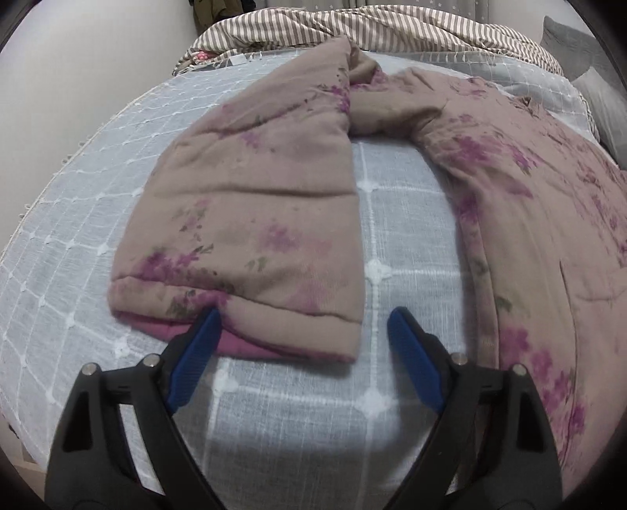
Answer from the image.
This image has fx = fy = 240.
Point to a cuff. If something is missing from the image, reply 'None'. (243, 345)
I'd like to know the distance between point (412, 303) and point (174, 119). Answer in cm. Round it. ~40cm
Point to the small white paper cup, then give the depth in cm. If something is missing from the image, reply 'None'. None
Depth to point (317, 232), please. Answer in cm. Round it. ~12cm
